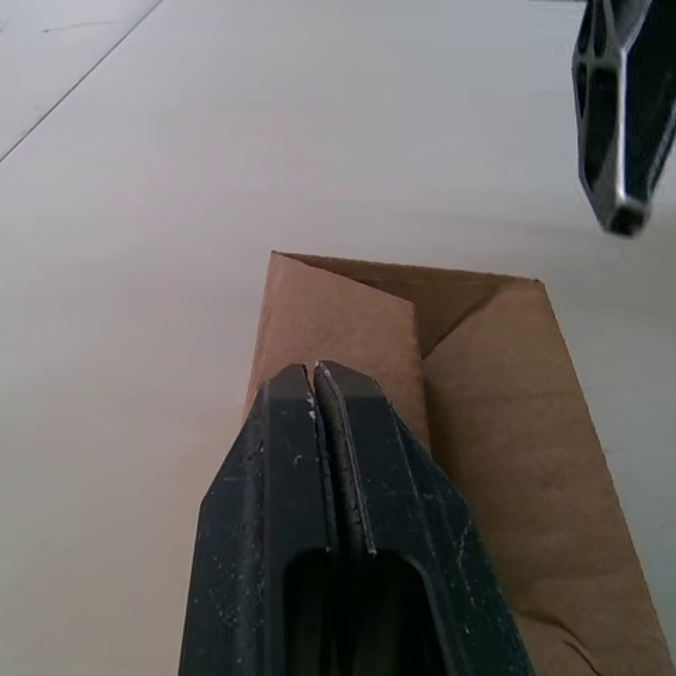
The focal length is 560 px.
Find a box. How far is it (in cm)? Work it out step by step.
Position in the image: (464, 348)
Edges: (297, 255), (641, 572)
Size in the image = √((641 − 297)² + (572 − 255)²) = 468 px
Actual size ≈ 8.9 cm
Depth = focal length × actual size / size in the image = 560 × 8.9 / 468 = 10.6 cm
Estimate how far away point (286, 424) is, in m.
0.070
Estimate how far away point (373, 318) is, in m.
0.115
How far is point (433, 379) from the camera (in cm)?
11.5
